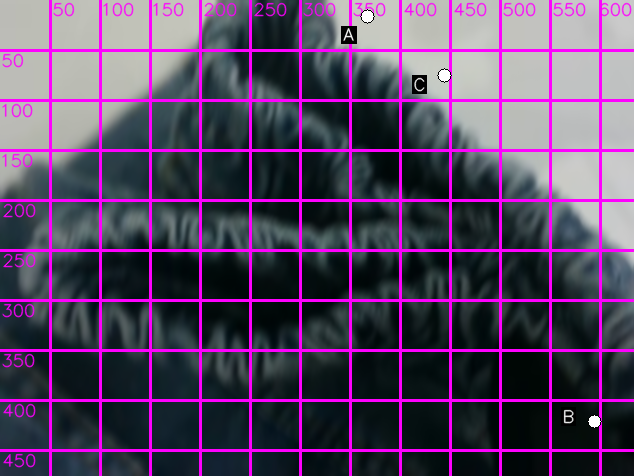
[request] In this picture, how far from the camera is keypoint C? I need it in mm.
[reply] 387
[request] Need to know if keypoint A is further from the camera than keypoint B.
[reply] yes
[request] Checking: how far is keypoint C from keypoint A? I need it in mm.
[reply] 63
